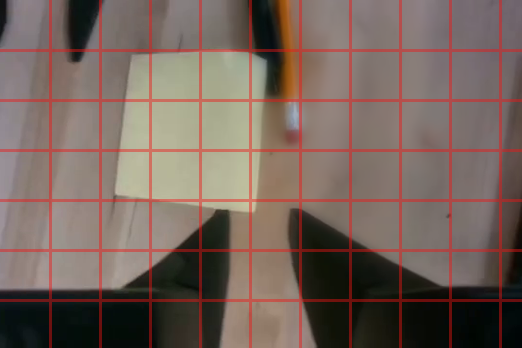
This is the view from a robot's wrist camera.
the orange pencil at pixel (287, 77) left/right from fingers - 15 millimeters right
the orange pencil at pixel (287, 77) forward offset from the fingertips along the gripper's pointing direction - 64 millimeters
